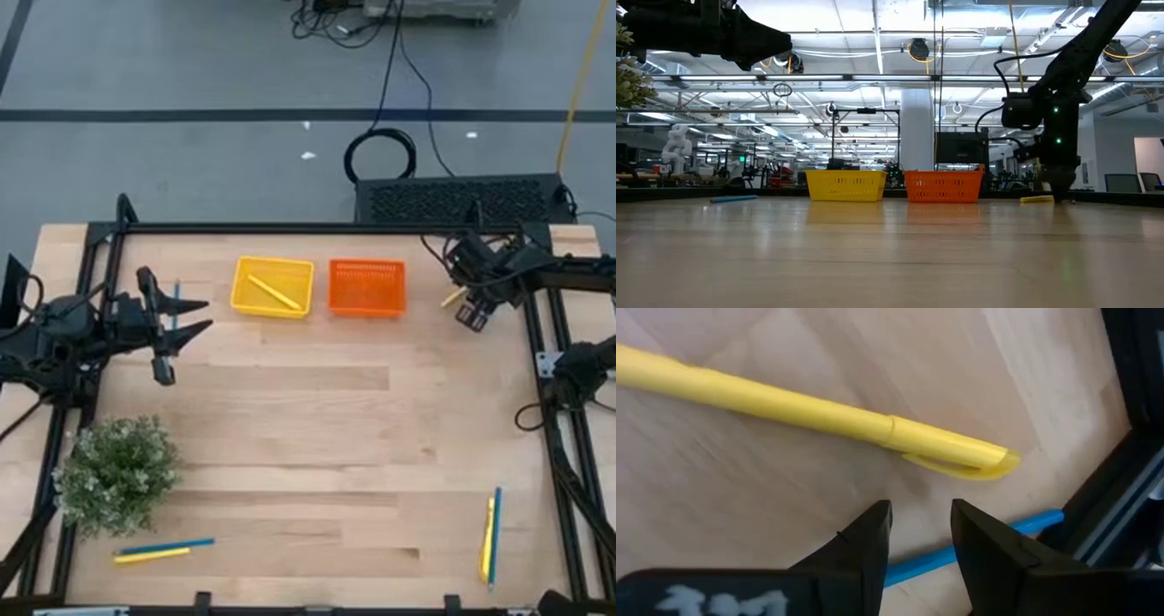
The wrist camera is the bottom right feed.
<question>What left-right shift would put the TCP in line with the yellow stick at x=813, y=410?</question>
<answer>left 34 mm</answer>
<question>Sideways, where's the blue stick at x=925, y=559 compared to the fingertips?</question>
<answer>right 4 mm</answer>
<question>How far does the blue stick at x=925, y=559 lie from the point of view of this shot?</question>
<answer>120 mm</answer>
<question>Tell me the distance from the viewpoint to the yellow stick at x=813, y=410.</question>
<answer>84 mm</answer>
